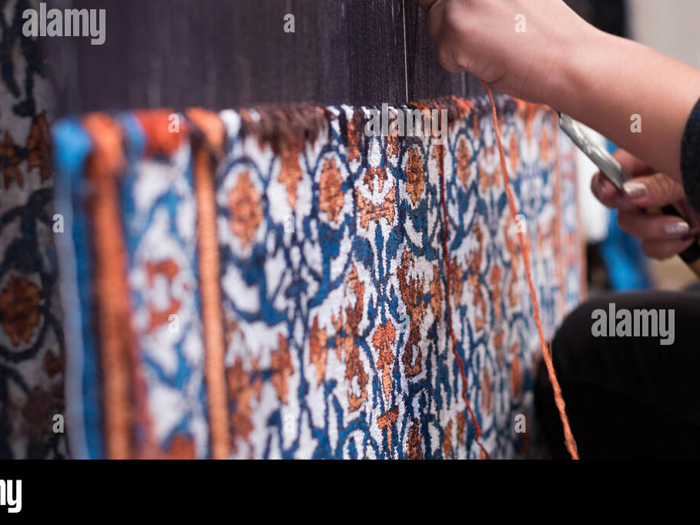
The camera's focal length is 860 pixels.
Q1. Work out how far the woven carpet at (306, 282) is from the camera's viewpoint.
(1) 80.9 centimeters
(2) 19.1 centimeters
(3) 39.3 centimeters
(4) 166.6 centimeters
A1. 1

